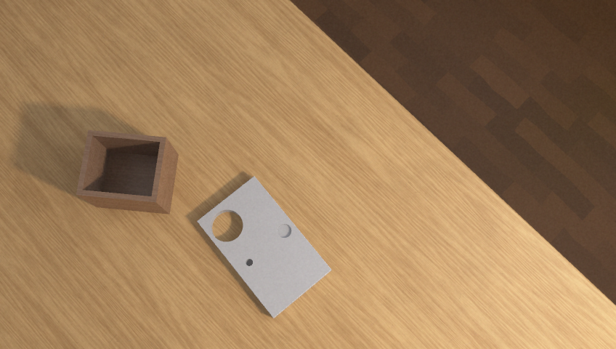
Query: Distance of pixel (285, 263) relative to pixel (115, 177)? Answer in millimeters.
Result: 262 mm
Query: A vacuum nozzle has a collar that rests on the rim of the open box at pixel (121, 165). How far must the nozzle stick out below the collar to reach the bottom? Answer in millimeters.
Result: 75 mm
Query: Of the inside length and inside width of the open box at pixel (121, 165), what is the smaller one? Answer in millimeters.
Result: 71 mm
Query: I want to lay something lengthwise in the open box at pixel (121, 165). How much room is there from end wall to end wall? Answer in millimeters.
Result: 87 mm
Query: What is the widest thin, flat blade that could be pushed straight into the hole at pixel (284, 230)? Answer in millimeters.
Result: 19 mm
